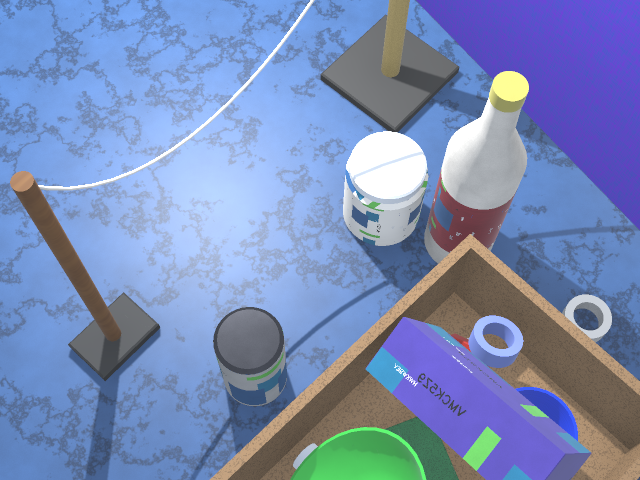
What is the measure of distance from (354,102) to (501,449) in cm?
48.9

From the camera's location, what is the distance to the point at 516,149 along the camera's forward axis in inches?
32.57

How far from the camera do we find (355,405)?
0.948m

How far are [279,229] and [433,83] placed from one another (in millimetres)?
261

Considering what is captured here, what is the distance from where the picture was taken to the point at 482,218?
89.7 centimetres

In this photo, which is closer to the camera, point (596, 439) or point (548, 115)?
point (596, 439)

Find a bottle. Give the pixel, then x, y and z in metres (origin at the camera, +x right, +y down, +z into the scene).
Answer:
[480, 172], at (0.145, -0.061, 0.834)

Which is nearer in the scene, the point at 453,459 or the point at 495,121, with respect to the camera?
the point at 495,121

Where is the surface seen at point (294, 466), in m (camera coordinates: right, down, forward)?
(-0.024, 0.217, 0.882)

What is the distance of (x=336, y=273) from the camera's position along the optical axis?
1.013m

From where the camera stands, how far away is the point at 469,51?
1.486 meters

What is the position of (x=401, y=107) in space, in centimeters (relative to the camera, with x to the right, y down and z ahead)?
(9.6, -15.6, 108.7)

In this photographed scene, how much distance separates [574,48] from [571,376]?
0.526 meters

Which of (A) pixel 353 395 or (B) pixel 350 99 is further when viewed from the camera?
(B) pixel 350 99

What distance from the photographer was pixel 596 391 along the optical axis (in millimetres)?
898

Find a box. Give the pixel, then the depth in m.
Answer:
(473, 407), 0.778 m

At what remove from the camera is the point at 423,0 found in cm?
151.9

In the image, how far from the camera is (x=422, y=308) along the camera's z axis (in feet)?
3.043

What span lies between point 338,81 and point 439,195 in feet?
0.837
